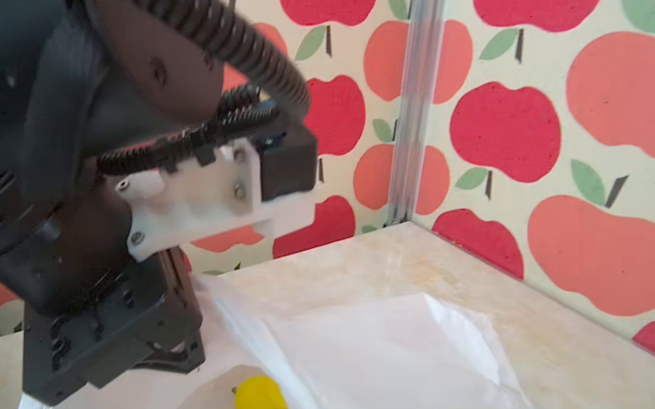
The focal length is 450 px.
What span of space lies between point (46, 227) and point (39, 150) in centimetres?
6.1

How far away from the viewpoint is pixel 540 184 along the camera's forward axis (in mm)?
728

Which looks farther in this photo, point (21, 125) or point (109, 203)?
point (109, 203)

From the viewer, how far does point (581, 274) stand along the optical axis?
699mm

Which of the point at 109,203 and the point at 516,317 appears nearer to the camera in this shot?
the point at 109,203

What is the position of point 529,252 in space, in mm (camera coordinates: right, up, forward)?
(303, -70, 755)

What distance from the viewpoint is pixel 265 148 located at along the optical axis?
7.68 inches

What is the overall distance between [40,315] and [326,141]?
0.646 meters

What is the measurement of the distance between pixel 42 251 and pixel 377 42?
715mm

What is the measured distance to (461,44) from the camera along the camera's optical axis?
0.792 m

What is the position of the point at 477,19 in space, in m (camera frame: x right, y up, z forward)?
(0.229, 0.275, 0.764)

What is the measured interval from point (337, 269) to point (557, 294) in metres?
0.323

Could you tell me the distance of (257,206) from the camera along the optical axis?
0.660 feet

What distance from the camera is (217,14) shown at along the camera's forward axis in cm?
8.5

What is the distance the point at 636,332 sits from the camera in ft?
2.151

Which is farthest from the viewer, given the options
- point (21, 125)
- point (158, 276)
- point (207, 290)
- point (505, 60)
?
point (505, 60)

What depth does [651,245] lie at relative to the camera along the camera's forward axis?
2.058 ft

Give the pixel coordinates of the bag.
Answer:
(399,362)
